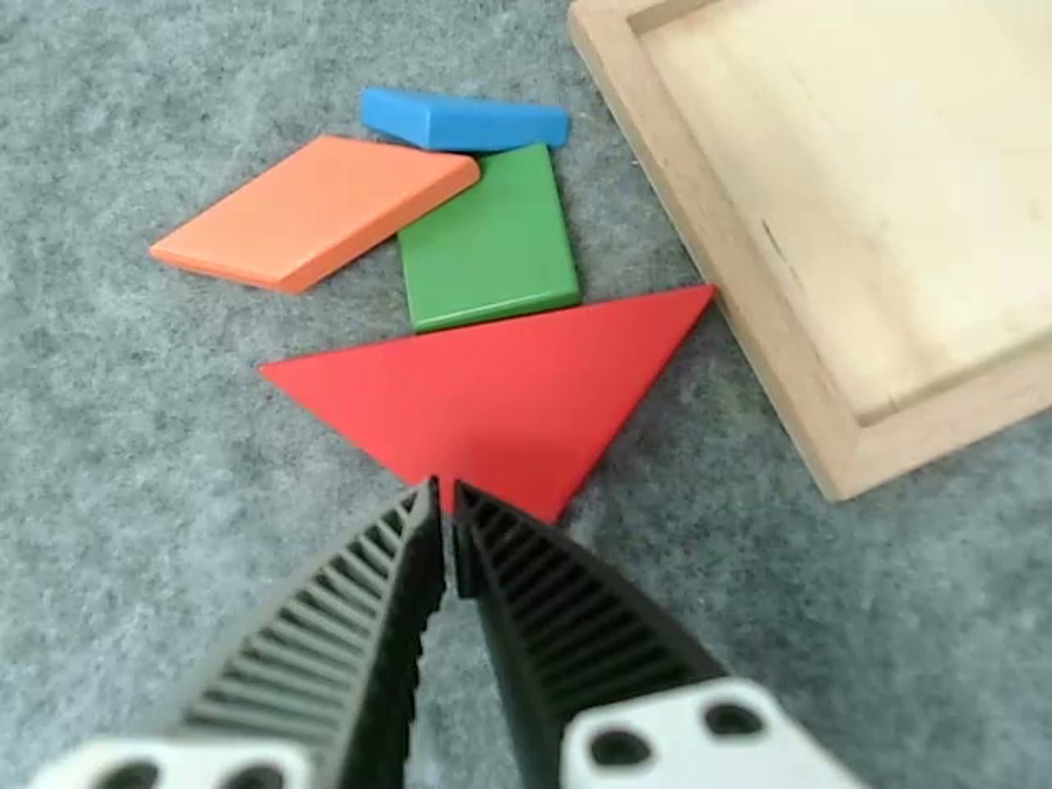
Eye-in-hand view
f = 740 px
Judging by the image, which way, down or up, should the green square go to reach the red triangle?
Down.
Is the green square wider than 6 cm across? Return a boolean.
False
